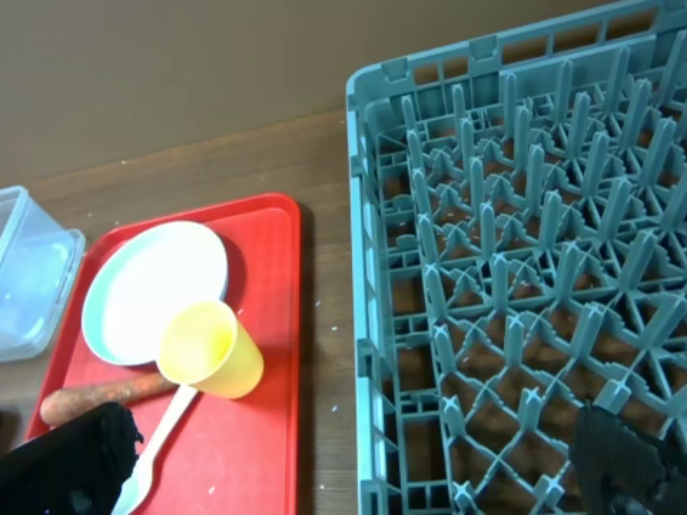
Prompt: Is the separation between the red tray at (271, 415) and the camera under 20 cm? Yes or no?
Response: no

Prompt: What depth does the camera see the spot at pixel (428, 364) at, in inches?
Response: 16.3 in

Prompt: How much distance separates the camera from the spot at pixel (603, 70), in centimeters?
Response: 49.1 cm

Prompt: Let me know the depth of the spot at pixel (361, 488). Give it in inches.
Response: 11.2 in

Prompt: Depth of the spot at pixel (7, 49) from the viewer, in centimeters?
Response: 57.5 cm

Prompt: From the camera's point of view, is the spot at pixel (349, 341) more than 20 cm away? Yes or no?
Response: yes

